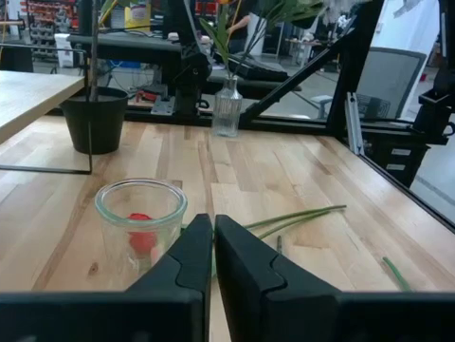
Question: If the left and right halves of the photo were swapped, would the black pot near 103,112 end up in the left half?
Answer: no

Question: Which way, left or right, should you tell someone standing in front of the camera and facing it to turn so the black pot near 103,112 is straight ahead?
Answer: right

